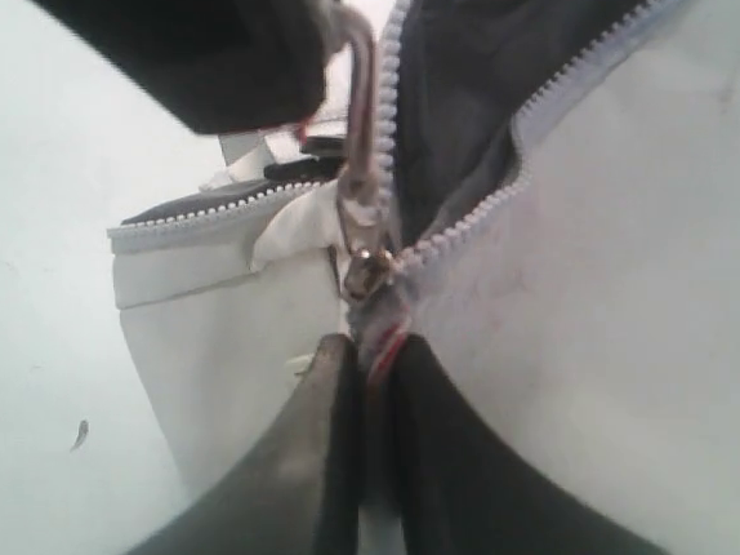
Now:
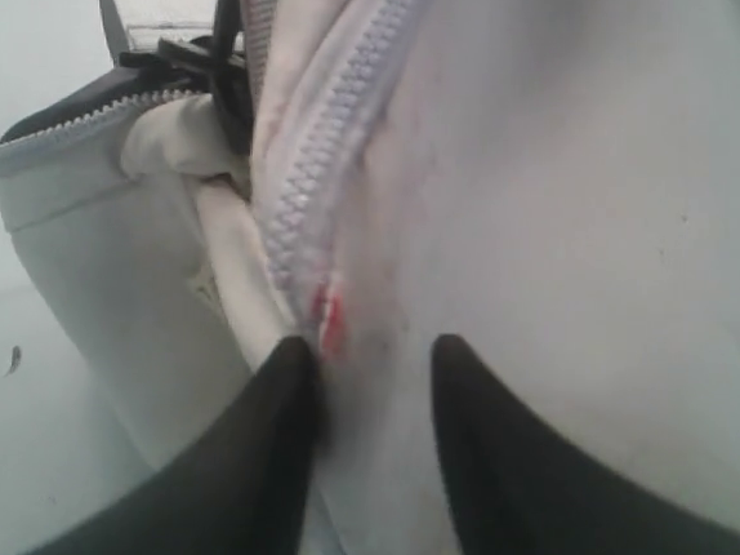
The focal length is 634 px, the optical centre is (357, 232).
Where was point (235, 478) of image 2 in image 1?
on the gripper
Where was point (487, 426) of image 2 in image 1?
on the gripper
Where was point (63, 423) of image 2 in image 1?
[127, 509]
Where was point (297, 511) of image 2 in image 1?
on the gripper
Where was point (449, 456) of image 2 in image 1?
on the gripper
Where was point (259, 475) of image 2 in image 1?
on the gripper
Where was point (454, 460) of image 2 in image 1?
on the gripper
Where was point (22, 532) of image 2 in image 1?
out of view
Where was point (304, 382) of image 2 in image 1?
on the gripper
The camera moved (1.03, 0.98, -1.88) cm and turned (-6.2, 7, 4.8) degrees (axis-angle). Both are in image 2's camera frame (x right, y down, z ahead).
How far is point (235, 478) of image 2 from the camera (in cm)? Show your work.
Same point in image 1: it moves with the camera, so can't triangulate
Depth ≈ 7.5 cm
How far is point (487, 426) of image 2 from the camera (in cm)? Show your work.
Same point in image 1: it moves with the camera, so can't triangulate
Depth ≈ 8.4 cm
